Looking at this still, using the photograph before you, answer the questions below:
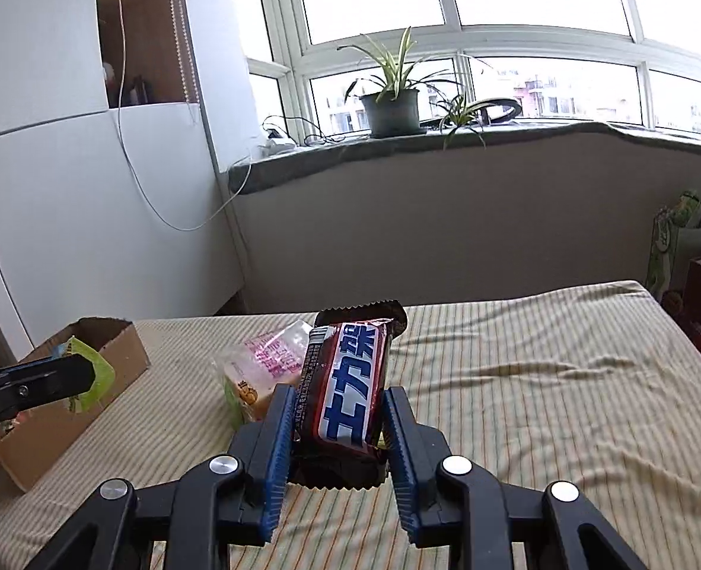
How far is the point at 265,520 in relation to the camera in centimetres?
6.3

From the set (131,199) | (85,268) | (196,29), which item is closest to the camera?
(85,268)

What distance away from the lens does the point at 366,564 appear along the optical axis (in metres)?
0.168

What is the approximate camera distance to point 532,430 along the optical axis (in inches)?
9.41

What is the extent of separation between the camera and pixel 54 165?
1.367 feet

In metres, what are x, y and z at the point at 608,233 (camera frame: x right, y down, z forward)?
(0.614, -0.131, 0.708)

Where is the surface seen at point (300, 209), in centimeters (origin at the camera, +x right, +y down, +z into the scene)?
(-11.7, -18.1, 85.7)

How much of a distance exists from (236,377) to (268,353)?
42 millimetres

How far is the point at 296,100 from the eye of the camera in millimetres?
1425

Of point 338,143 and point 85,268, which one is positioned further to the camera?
point 338,143

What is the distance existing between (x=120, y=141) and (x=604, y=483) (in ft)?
2.710

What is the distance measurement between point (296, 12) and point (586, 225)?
1.408m

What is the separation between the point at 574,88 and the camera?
1196 millimetres

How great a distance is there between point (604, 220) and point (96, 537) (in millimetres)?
943

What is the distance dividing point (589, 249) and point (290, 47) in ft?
4.527

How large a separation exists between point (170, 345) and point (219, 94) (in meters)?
0.735

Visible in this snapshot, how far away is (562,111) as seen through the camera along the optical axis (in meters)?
1.257

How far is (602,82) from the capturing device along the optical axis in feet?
3.740

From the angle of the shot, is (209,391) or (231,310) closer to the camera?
(209,391)

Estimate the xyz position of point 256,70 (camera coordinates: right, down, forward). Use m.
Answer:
(-0.333, -0.791, 1.144)

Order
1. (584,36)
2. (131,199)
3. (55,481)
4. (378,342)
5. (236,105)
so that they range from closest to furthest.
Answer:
(378,342)
(55,481)
(131,199)
(236,105)
(584,36)

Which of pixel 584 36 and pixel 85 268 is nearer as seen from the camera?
pixel 85 268

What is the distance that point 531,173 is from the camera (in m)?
0.703
